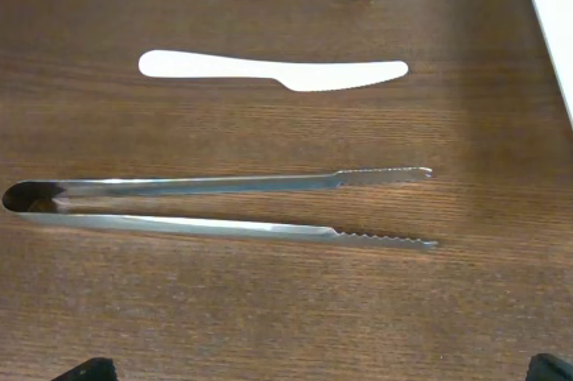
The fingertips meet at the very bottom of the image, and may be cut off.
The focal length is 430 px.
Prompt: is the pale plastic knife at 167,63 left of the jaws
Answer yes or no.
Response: yes

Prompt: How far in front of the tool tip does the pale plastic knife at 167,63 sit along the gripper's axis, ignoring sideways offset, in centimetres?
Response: Along where the gripper points, the separation between its tips and the pale plastic knife at 167,63 is 23.4 centimetres.

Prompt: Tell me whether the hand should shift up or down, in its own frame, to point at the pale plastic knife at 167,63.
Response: To aim directly at the pale plastic knife at 167,63, the end effector must shift, in its own frame, up.

